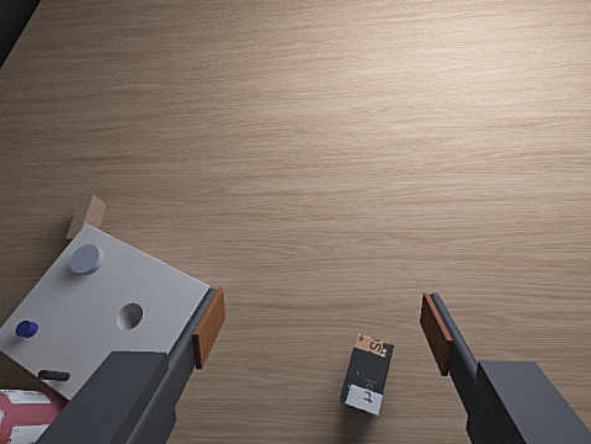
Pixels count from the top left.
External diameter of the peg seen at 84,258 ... 3.7 cm
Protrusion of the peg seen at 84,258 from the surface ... 1.0 cm
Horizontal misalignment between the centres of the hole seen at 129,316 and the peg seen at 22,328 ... 11.7 cm
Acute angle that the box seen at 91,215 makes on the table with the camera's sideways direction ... 88 degrees
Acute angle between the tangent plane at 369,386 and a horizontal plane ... 0 degrees
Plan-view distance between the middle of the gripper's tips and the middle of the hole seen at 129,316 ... 24.8 cm
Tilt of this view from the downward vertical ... 29 degrees
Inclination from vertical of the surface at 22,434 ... 0 degrees
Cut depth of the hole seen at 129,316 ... 3.3 cm
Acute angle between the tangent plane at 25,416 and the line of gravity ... 0 degrees
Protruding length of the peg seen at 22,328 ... 1.1 cm
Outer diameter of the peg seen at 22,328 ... 1.7 cm
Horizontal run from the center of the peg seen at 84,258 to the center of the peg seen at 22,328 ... 9.4 cm
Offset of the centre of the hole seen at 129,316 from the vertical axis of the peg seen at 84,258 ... 9.7 cm
